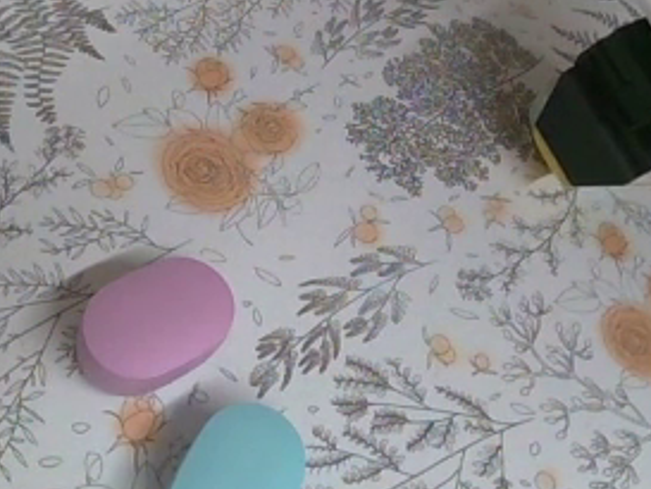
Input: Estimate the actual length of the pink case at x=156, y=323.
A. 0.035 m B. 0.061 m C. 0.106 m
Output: B
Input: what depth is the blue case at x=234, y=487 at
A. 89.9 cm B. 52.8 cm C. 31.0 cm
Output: C
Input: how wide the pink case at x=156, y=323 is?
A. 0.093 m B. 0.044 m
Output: B
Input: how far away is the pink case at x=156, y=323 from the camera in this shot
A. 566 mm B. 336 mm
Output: B
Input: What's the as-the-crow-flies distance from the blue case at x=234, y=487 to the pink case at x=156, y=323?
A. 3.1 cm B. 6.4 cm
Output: B
